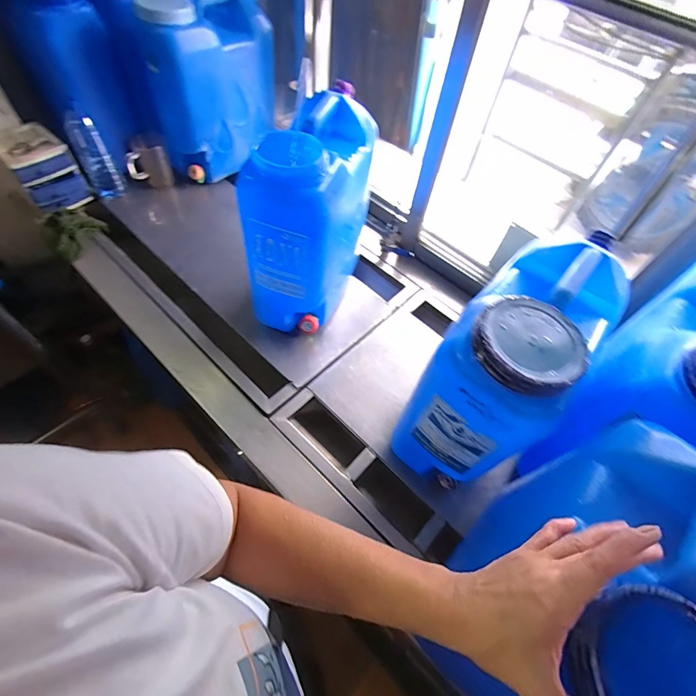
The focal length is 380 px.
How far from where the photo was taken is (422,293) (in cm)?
102.5

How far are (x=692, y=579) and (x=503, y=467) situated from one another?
1.498ft

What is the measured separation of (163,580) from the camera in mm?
220

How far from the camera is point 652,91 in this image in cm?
96.3

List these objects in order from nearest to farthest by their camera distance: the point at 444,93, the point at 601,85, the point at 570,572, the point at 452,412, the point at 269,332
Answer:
the point at 570,572, the point at 452,412, the point at 444,93, the point at 269,332, the point at 601,85

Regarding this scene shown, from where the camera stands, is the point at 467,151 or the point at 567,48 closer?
the point at 567,48

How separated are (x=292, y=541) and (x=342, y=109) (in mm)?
716

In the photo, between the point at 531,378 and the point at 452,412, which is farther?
the point at 452,412

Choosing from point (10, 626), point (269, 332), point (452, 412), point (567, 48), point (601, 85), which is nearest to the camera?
point (10, 626)

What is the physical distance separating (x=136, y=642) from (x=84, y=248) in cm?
110.1

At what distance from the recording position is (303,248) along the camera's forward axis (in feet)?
2.164

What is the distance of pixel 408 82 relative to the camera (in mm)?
1365

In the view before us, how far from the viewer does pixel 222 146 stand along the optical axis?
43.87 inches

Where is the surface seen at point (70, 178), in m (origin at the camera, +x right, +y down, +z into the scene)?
(-0.750, -0.458, 1.040)

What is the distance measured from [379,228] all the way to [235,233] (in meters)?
0.397

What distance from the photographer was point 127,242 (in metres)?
1.128

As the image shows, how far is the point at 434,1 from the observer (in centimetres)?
117.5

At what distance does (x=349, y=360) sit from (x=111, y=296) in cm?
61.2

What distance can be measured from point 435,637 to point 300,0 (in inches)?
55.01

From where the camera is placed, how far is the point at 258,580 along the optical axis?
31.4 centimetres

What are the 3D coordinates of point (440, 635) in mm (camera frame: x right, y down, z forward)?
(68, 211, 283)

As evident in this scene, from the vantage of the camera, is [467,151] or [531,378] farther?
[467,151]

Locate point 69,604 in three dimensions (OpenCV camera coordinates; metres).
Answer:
(-0.116, 0.107, 0.160)
